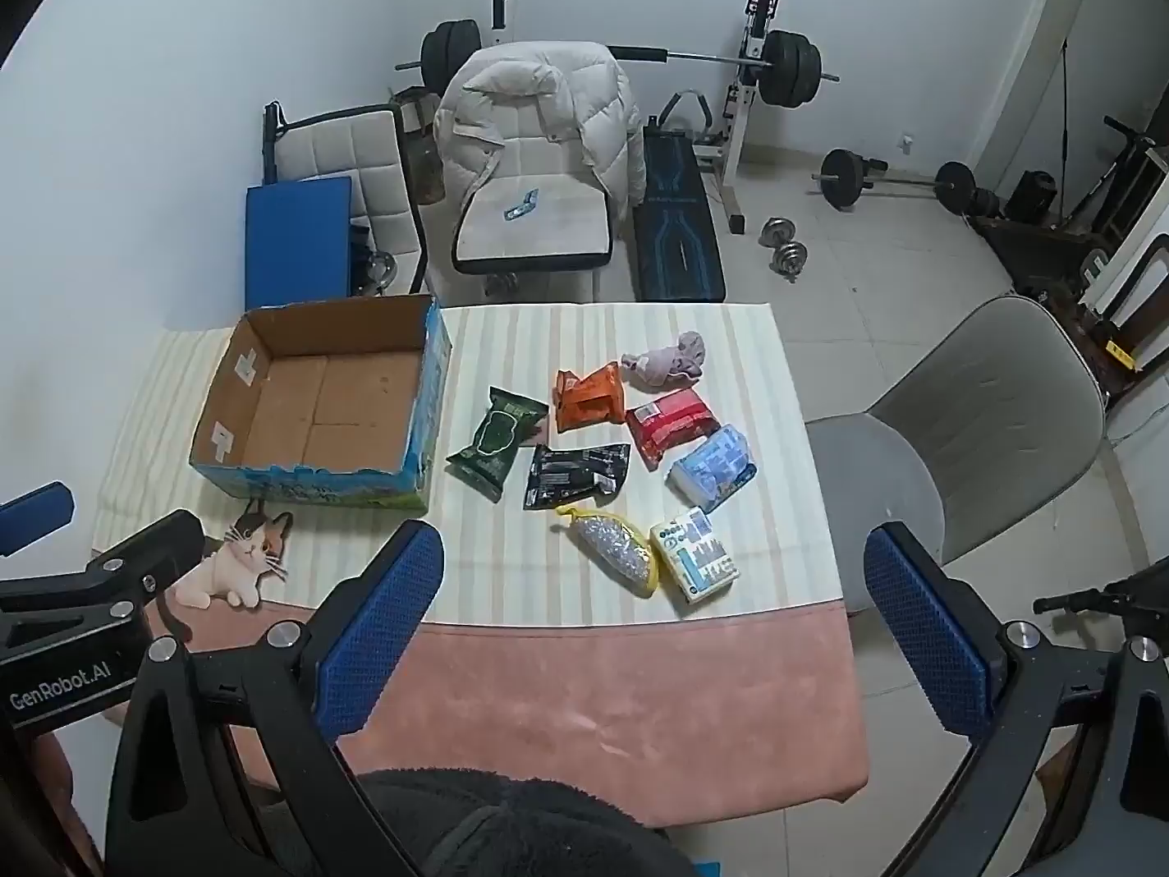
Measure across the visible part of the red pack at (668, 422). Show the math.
Actual size: about 9.5 cm
Edges: (636, 444), (701, 401)
Apparent size = sqrt((701 - 636)^2 + (444 - 401)^2) = 78 px
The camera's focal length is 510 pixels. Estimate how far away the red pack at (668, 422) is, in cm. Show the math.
Distance = focal length * actual size / apparent size = 510 * 9.5 / 78 = 62.1 cm
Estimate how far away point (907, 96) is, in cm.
196.4
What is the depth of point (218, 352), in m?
0.620
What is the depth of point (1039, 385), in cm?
67.0
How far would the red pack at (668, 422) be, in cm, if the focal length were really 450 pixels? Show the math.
Distance = focal length * actual size / apparent size = 450 * 9.5 / 78 = 54.8 cm
